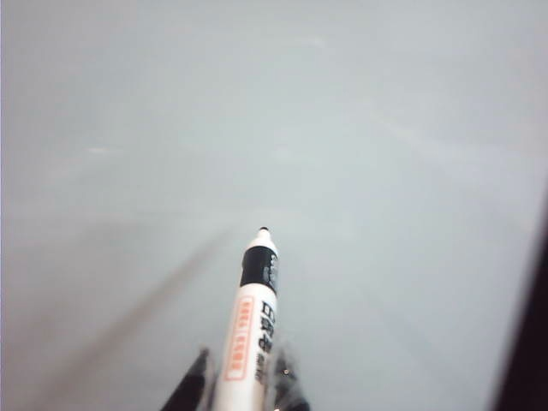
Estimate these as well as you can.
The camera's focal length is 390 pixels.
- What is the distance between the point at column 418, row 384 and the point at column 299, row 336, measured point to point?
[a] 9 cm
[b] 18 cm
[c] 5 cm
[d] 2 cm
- a
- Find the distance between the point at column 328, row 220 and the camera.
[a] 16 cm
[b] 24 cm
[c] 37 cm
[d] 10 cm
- b
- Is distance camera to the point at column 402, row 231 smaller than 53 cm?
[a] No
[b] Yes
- b
